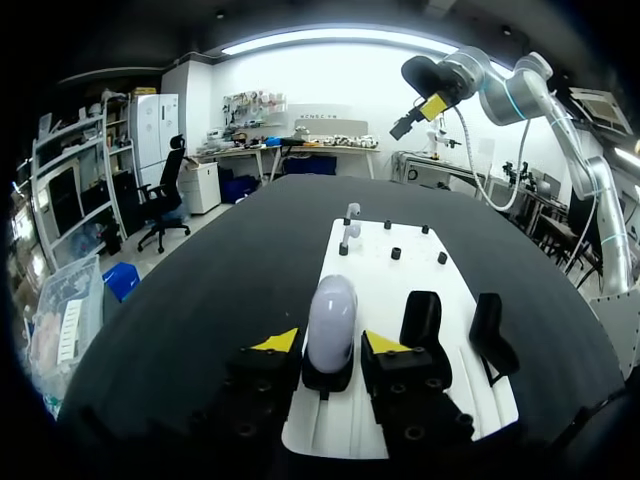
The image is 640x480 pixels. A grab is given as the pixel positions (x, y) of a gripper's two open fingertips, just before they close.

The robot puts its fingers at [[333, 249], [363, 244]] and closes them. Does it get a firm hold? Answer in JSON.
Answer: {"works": true}

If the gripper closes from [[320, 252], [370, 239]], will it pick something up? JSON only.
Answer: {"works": true}

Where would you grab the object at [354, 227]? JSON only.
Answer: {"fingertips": [[319, 249], [376, 244]]}

